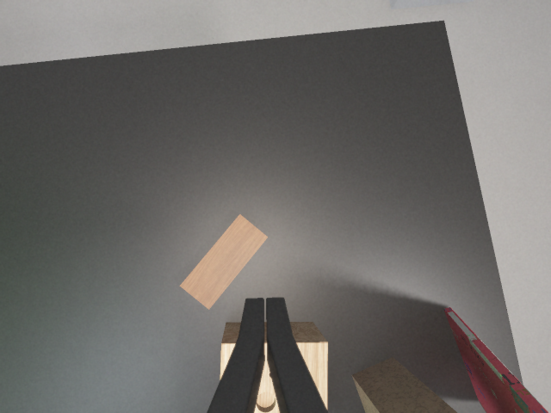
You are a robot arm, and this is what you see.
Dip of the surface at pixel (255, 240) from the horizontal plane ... 0 degrees
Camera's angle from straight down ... 7 degrees
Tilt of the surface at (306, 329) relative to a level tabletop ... 90 degrees
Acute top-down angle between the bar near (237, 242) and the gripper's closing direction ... 50 degrees
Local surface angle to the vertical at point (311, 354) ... 90 degrees
